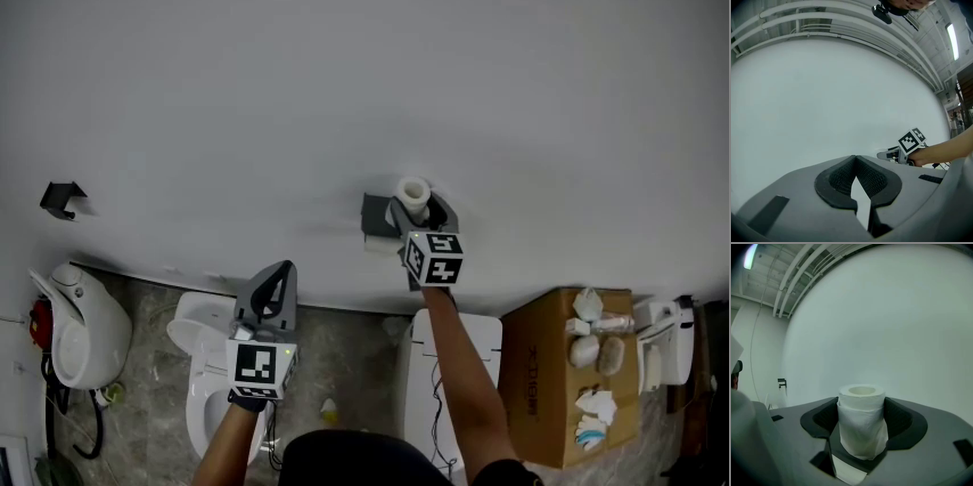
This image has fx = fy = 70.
Let me know the depth of the toilet paper roll seen at (x=861, y=429). Report lengths in cm. That's 7.4 cm.
Given 60 cm, is the surface at (x=811, y=362) nearer the camera than that? Reply YES or NO. YES
the depth at the surface at (x=828, y=323)? Report lengths in cm. About 24.6 cm.
Any idea how far the surface at (x=882, y=300) is from the toilet paper roll seen at (x=861, y=429)? Report lengths in cm. Straight line: 26.2 cm.
Give me the depth of the surface at (x=875, y=362). Report lengths in cm. The camera is 13.5 cm from the surface at (x=875, y=362).
what's the gap in depth from the surface at (x=916, y=317) to the surface at (x=882, y=300)
Report lengths in cm. About 4.3 cm further away.
